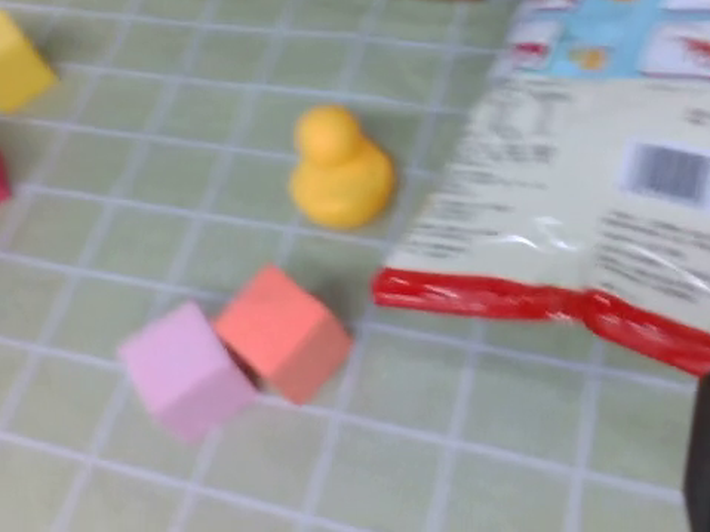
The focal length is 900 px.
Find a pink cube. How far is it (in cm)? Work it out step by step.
Pixel: (190, 384)
Opposite edges: (151, 325), (218, 424)
Span in pixels = √((218 − 151)² + (424 − 325)²) = 120 px
Physical span ≈ 4.9 cm
Distance = focal length × physical span ÷ span in pixels = 900 × 4.9 ÷ 120 = 36.8 cm
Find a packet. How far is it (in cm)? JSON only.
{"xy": [621, 194], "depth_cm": 32.2}
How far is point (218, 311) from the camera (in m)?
0.396
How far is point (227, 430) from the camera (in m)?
0.365
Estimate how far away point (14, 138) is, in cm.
47.6
